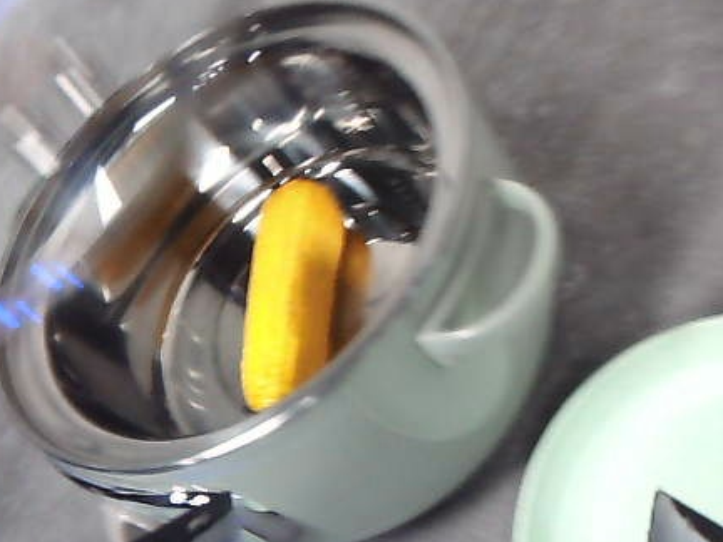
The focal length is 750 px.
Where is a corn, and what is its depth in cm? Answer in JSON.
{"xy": [300, 243], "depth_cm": 37.0}
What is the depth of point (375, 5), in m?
0.345
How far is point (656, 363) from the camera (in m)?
0.343
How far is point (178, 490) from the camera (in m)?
0.287
